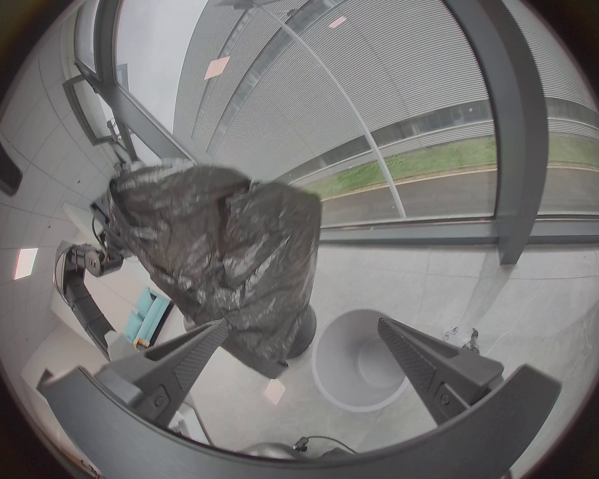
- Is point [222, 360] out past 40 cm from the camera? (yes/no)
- yes
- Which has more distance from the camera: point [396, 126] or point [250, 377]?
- point [250, 377]
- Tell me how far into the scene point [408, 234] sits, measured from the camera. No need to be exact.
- 58 cm
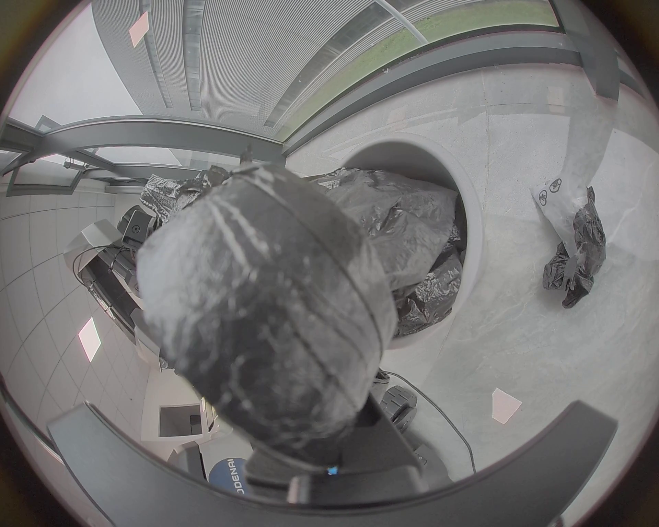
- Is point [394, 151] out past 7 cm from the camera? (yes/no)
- yes
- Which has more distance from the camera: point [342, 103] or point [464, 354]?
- point [342, 103]
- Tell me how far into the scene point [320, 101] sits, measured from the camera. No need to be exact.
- 59 cm
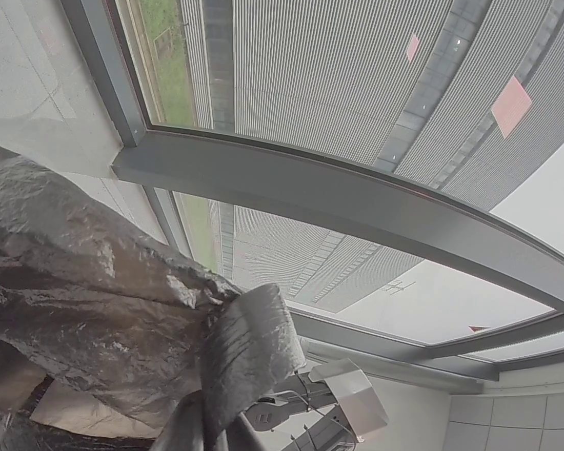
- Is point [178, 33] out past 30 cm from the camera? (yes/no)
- yes
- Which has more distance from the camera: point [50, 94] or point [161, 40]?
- point [161, 40]
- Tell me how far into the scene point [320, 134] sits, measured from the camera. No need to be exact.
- 65 cm
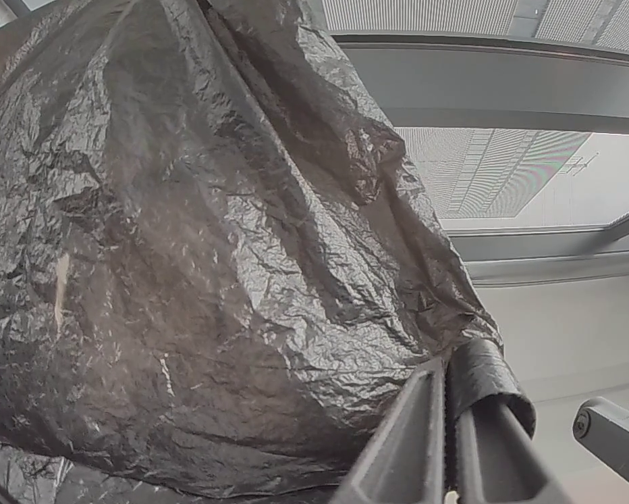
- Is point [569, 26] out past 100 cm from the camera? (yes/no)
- no
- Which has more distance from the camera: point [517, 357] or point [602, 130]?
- point [517, 357]
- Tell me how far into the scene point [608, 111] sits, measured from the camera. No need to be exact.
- 44 cm
